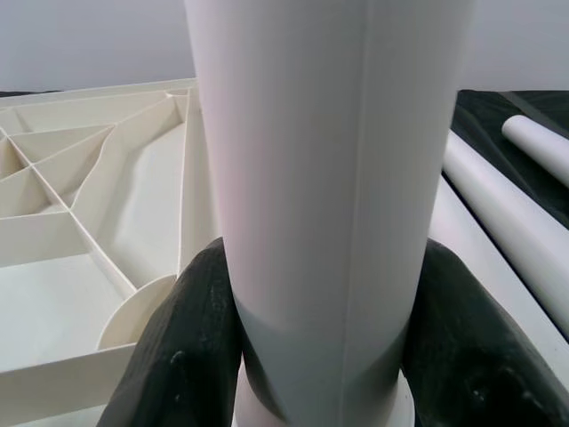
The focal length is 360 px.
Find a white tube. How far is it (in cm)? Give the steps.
Pixel: (542, 144)
Edges: (533, 158), (554, 133)
Size in pixels = sqrt((554 - 533)^2 + (158 - 133)^2) = 33 px
Real size ≈ 3.0 cm
Distance from the camera = focal length * real size / size in pixels = 360 * 3.0 / 33 = 32.7 cm
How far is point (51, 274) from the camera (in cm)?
21.0
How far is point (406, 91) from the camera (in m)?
0.054
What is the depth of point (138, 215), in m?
0.248
